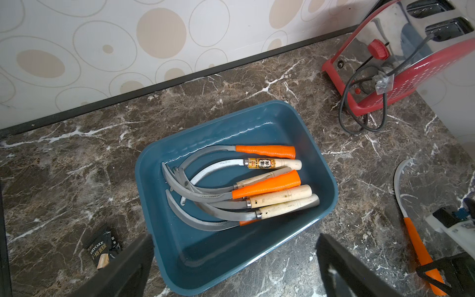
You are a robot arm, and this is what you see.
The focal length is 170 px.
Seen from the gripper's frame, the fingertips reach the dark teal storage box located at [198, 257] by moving 7.1 cm left, 23.1 cm down and 13.4 cm forward.
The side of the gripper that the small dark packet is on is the left.
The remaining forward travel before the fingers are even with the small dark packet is 12.5 cm.
